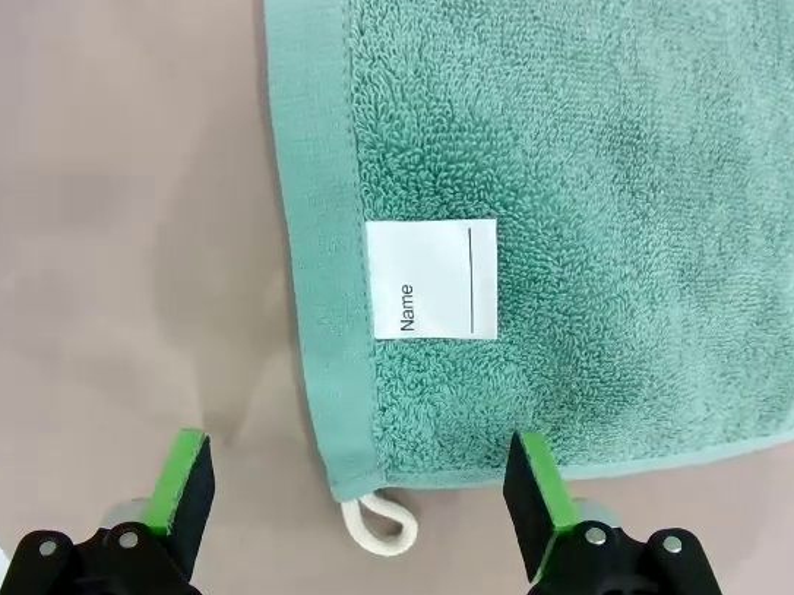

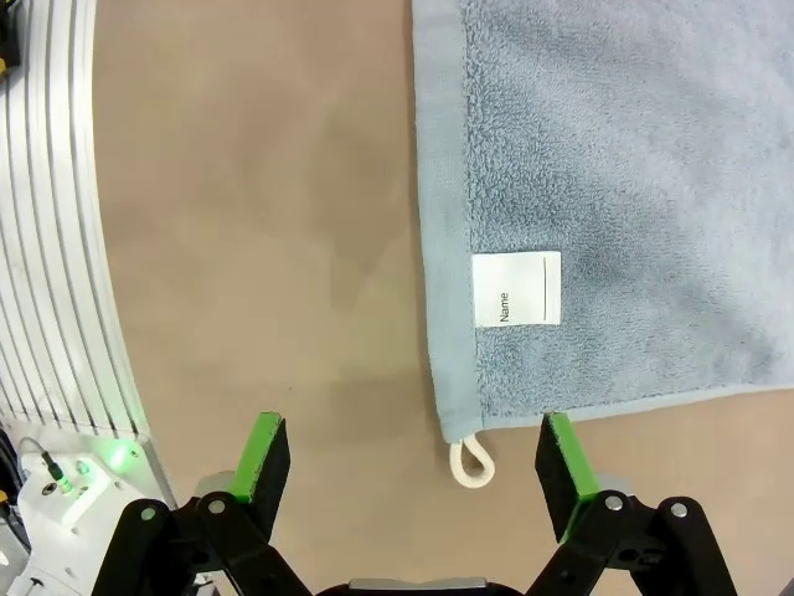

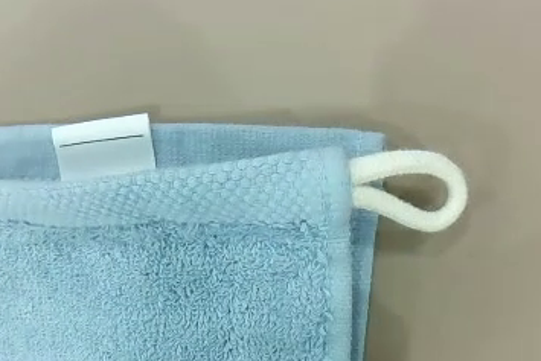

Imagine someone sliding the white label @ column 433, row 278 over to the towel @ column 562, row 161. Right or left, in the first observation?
Right
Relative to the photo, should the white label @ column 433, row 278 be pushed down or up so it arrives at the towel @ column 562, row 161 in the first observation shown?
Up
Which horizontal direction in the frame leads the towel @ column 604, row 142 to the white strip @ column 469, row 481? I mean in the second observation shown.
Left
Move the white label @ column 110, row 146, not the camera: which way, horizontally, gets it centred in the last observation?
Right
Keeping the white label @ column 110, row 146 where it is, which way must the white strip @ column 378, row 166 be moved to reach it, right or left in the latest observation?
Left
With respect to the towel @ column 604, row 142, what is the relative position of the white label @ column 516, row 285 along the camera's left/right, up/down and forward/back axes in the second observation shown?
32mm to the left, 54mm down, 22mm forward
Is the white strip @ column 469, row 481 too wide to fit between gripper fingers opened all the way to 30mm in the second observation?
No
